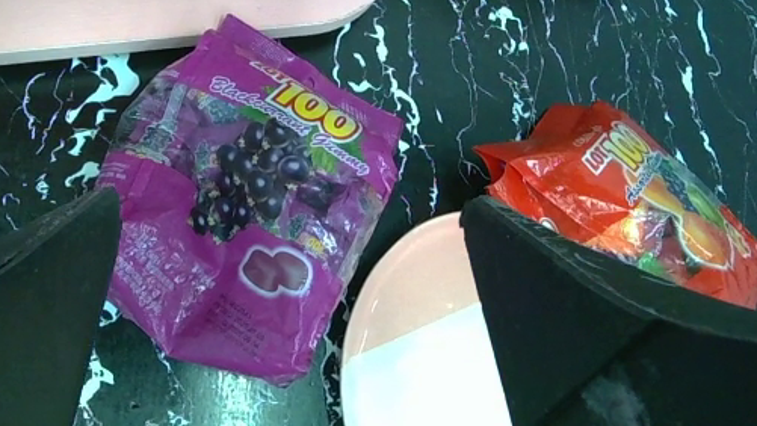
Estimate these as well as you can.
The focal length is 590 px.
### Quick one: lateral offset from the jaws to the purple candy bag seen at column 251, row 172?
left by 2.4 centimetres

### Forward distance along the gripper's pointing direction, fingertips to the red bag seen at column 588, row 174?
around 12.7 centimetres

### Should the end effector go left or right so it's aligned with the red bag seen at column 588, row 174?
right

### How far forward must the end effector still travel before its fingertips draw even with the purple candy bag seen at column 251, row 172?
around 9.0 centimetres

